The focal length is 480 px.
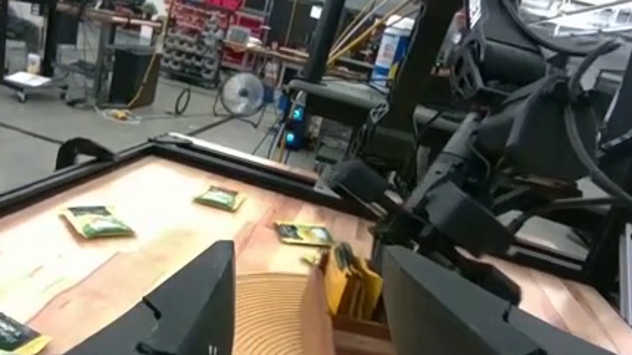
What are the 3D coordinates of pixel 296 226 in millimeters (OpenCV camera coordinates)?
(-26, 63, 616)

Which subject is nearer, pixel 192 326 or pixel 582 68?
pixel 192 326

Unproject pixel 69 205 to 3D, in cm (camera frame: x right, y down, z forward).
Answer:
(-28.2, 3.2, 52.2)

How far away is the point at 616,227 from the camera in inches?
28.03

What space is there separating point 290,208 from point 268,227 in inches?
3.41

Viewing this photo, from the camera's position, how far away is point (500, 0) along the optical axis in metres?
0.414

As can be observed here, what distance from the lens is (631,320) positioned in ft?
2.041

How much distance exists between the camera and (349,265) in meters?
0.387

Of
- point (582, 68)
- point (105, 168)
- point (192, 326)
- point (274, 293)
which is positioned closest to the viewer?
point (192, 326)

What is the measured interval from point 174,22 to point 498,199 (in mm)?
4389

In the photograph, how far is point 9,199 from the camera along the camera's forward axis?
454mm

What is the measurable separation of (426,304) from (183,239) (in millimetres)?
461

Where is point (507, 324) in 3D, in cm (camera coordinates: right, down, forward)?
(2.8, 2.1, 7.2)

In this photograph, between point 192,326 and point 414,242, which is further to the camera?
point 414,242

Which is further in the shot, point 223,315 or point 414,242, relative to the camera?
point 414,242

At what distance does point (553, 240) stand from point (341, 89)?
0.523 metres

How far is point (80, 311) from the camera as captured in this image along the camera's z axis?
0.358 metres

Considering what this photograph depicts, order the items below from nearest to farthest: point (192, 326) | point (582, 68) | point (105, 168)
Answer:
point (192, 326) < point (582, 68) < point (105, 168)

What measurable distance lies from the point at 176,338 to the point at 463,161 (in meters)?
0.359

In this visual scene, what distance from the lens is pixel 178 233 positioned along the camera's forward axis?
0.524m

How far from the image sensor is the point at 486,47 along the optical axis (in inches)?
15.18

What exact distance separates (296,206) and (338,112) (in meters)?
0.417

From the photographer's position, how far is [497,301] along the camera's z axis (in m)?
0.080
